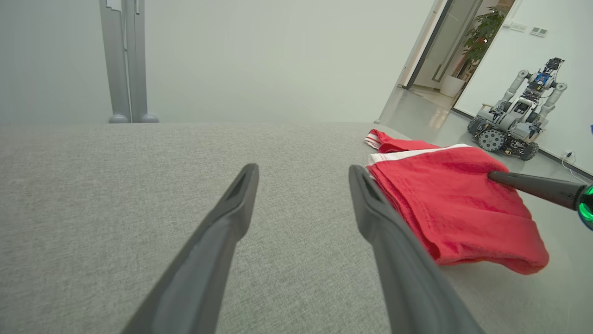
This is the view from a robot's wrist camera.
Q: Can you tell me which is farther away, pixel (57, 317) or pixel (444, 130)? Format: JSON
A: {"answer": "pixel (444, 130)"}
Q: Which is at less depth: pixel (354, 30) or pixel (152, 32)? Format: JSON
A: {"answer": "pixel (152, 32)"}
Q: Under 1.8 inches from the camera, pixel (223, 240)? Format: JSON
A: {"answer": false}
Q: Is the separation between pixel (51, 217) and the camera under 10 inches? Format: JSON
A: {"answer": true}
